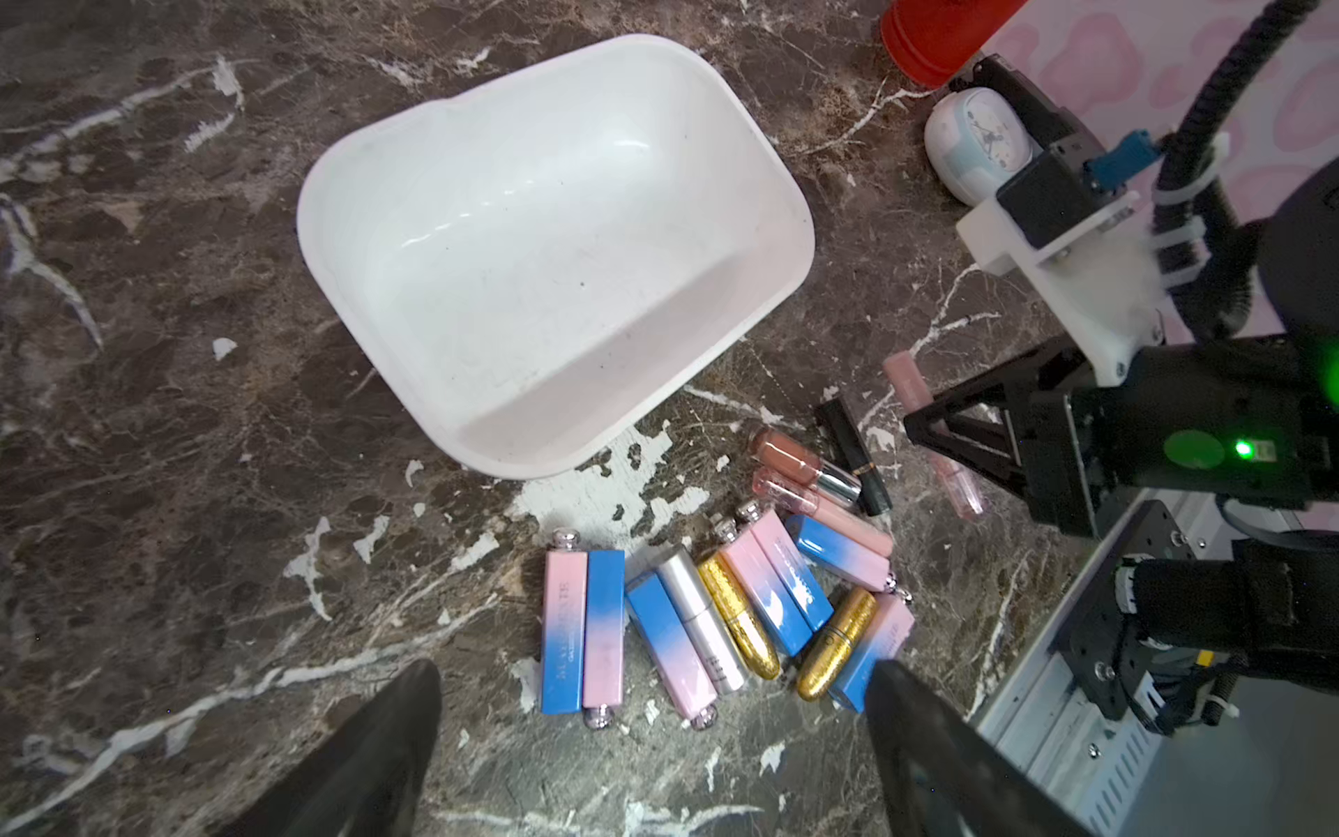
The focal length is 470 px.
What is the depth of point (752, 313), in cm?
24.9
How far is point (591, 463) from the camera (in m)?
0.272
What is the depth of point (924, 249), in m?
0.413
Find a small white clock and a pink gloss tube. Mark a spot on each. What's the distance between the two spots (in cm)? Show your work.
Small white clock: at (978, 144), depth: about 41.2 cm
Pink gloss tube: at (802, 501), depth: about 30.0 cm
Difference across the image: about 33.6 cm
Depth difference = 41.2 - 30.0 = 11.2 cm
Straight-line distance = sqrt(difference across the image^2 + depth difference^2) = sqrt(33.6^2 + 11.2^2) = 35.4 cm
